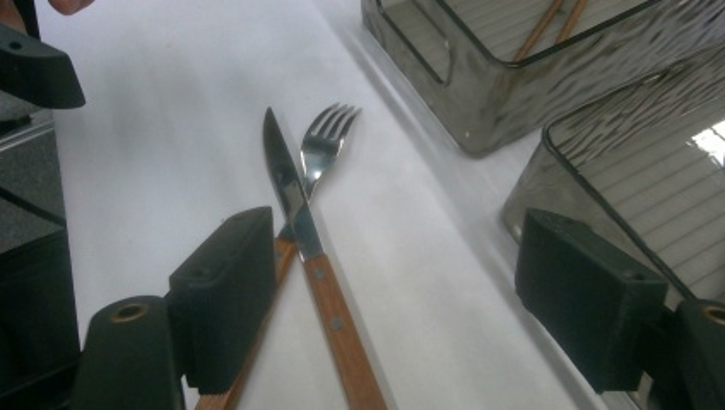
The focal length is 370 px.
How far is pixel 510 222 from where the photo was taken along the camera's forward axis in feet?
0.658

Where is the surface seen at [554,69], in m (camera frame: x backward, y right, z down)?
(-0.173, 0.091, -0.064)

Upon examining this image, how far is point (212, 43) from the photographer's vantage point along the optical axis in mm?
286

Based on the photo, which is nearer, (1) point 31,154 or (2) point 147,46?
(2) point 147,46

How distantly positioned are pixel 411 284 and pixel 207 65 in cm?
21.8

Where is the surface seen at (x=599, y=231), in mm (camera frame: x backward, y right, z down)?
(-136, 87, 10)

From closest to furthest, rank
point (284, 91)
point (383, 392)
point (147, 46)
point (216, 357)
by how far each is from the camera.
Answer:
point (216, 357)
point (383, 392)
point (284, 91)
point (147, 46)

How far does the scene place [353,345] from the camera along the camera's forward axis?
179mm

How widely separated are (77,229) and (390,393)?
208mm

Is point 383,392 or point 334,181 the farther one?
point 334,181

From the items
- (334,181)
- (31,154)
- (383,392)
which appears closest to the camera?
(383,392)

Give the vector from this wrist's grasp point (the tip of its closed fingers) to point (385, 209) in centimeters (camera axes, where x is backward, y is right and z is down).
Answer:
(-10.6, 0.5, -0.4)

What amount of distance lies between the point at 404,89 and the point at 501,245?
0.123 m

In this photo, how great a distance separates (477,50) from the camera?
0.543ft

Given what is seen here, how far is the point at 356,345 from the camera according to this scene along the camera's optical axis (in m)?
0.179

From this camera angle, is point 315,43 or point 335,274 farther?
point 315,43

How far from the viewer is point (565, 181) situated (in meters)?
0.142

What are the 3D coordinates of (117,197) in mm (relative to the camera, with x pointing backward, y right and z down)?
(-234, -155, -5)

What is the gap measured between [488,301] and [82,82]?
0.322 metres

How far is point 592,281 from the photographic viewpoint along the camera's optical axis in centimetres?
7.2

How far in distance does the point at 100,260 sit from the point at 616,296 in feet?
0.821

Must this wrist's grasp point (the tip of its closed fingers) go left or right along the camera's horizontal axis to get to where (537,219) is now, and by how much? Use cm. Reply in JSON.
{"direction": "right", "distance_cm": 3.3}

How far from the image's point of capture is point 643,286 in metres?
0.064

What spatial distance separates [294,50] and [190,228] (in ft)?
0.493

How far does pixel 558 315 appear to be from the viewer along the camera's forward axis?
8.2 centimetres

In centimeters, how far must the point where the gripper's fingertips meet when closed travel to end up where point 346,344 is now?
9.1

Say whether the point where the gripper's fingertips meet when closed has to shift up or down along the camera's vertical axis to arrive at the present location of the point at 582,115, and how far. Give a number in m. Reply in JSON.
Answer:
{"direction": "up", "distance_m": 0.043}
